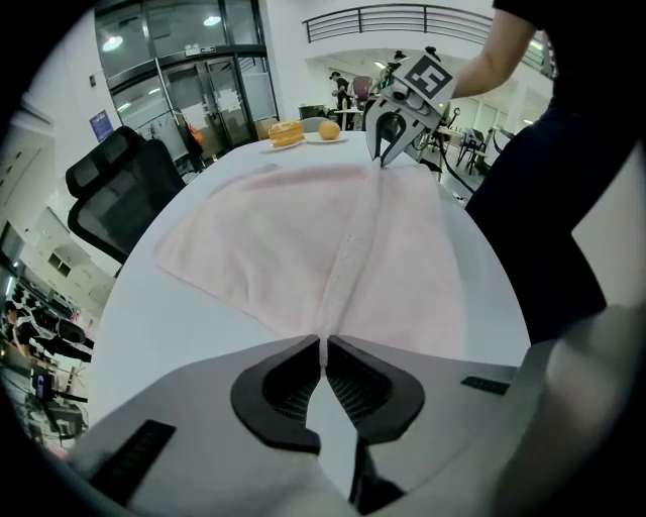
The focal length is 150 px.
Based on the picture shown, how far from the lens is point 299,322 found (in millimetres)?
121

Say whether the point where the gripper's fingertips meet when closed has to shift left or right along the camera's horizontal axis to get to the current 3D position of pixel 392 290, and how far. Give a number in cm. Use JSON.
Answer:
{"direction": "right", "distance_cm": 5.8}

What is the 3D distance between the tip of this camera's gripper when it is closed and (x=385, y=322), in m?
0.05

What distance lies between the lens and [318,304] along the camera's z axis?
129 mm

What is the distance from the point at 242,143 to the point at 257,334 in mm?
4466

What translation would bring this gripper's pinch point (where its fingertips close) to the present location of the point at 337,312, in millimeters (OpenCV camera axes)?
(5, -7, 18)

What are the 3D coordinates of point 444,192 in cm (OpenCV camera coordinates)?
(23.5, -12.8, 23.3)

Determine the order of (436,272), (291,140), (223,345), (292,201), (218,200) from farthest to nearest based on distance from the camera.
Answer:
(291,140) > (218,200) > (292,201) > (436,272) > (223,345)

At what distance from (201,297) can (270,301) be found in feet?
0.28

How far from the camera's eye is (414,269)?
14.1 centimetres

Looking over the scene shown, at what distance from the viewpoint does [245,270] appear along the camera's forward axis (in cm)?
15.3

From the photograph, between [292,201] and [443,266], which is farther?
[292,201]

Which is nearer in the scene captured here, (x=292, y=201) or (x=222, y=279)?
(x=222, y=279)

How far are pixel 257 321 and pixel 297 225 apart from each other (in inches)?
4.67

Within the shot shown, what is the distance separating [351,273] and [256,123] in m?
4.59

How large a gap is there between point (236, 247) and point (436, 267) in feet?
0.76

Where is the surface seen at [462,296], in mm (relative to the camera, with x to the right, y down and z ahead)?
(141, 38, 119)

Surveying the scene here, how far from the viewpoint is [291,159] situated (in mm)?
350

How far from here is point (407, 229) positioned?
164 millimetres

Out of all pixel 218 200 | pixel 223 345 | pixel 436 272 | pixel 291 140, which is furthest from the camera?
pixel 291 140

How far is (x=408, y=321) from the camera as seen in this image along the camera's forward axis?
0.11m

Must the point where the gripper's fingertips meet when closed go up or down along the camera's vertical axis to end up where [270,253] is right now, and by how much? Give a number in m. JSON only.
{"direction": "up", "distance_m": 0.059}

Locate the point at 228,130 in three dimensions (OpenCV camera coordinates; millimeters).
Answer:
(-2138, -2918, 2509)

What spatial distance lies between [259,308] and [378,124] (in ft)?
1.05

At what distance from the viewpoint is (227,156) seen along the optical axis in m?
0.49

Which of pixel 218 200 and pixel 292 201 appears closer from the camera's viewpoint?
pixel 292 201

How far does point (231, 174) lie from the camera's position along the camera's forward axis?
34.0cm
